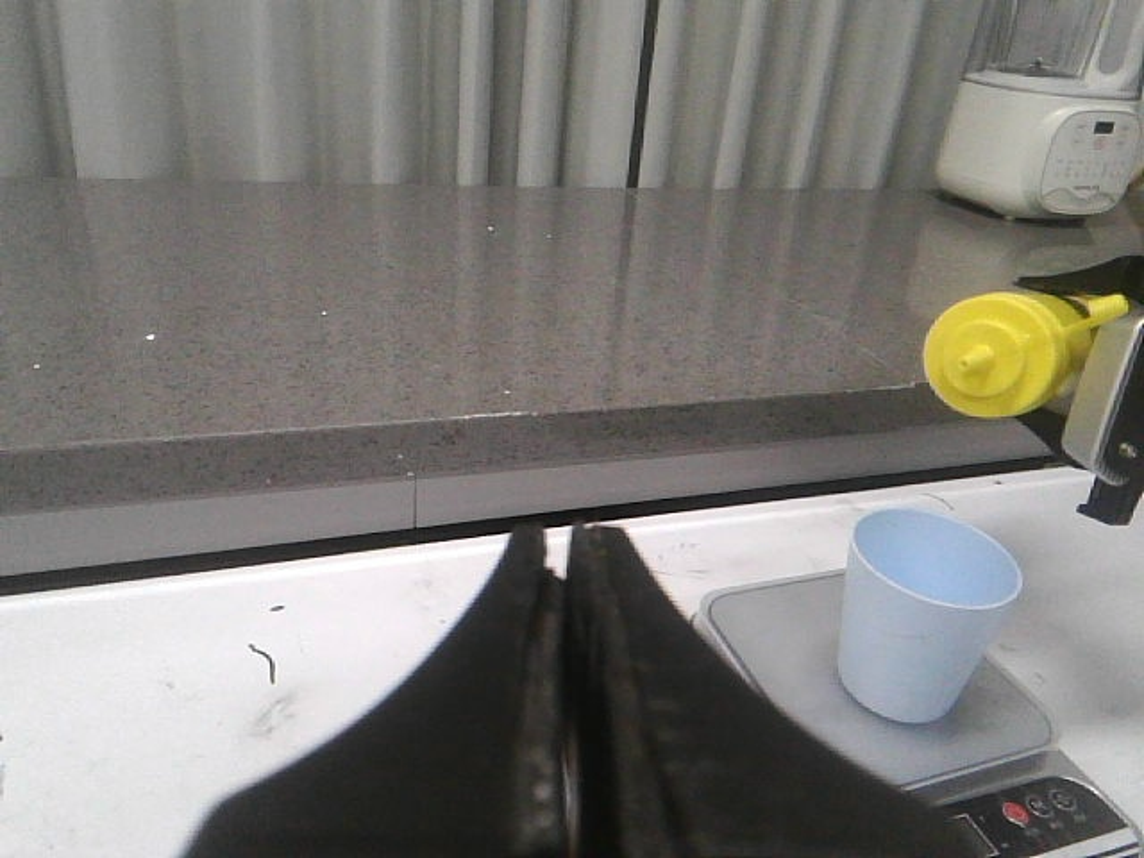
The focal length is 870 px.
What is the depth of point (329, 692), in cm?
46.9
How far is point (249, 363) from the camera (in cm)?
60.6
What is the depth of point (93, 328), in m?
0.638
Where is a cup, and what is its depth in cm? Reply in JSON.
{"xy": [935, 571], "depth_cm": 44.0}
